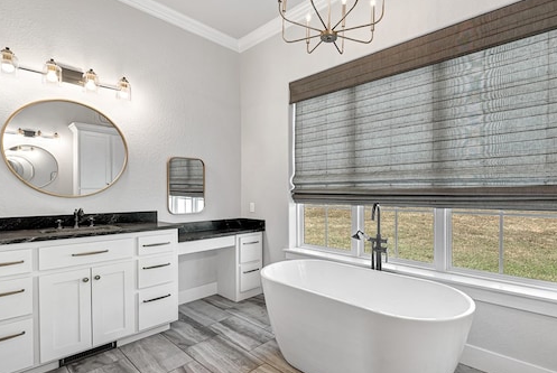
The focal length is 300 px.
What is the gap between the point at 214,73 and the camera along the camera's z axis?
365cm

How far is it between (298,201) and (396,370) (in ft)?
6.34

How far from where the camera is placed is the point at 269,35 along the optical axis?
3.44 m

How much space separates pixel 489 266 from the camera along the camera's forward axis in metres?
1.95

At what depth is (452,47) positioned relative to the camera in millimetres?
2004

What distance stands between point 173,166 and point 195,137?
0.42 meters

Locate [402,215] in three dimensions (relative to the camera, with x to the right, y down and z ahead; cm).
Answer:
(106, 25, 244)

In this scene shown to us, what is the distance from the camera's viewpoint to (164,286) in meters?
2.65

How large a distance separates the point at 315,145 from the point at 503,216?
1.72 meters

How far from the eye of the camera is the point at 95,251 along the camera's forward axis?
7.63 ft

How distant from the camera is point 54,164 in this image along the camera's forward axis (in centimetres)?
267

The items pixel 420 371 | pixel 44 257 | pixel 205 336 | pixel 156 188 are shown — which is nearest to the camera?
pixel 420 371

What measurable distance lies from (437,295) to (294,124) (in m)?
2.15

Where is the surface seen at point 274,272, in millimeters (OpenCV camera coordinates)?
(-24, 693, 2398)

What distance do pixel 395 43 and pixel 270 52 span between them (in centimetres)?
154

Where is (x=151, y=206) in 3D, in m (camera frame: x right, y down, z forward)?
(-1.25, 0.21, 3.17)

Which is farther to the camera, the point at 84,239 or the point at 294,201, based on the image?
the point at 294,201

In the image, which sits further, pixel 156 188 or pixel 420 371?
pixel 156 188

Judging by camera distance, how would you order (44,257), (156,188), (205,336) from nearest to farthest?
(44,257)
(205,336)
(156,188)

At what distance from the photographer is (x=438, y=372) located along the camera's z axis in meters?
1.40

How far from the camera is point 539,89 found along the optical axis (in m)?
1.66

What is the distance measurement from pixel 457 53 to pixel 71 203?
3.24 metres

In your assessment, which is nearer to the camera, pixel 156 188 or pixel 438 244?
pixel 438 244
